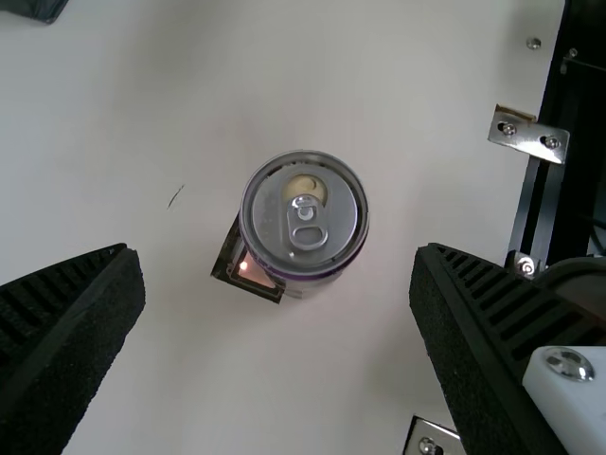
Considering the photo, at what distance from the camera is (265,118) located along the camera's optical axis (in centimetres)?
33.1

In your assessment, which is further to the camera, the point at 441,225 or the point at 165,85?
the point at 165,85

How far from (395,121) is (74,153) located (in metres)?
0.286

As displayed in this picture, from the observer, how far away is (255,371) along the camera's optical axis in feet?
0.917

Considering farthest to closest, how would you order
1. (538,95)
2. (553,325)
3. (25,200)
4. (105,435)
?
(538,95) > (25,200) > (105,435) > (553,325)

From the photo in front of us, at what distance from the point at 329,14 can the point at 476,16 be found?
146 mm

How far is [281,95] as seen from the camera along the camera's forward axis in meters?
0.337

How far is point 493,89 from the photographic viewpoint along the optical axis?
0.342 metres

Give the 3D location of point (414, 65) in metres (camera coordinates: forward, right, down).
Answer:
(0.347, 0.105, -0.147)

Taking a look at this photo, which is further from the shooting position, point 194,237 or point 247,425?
point 194,237

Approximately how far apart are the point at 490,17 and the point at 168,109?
324 mm

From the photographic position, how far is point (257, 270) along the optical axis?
11.72 inches

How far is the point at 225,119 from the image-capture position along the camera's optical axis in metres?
0.331

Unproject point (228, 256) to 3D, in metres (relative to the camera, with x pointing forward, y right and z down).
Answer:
(0.301, -0.060, 0.028)

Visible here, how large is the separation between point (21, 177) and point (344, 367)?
31.4 cm

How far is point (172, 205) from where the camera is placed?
0.311 metres

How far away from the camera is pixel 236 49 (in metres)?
0.349

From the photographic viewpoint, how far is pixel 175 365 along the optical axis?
28.0 cm

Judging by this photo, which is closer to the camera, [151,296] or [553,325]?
[553,325]

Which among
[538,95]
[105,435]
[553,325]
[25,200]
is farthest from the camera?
[538,95]

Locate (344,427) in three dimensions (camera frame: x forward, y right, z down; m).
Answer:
(0.270, 0.030, 0.151)

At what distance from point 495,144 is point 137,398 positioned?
0.362 metres

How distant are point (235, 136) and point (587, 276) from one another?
0.271 metres
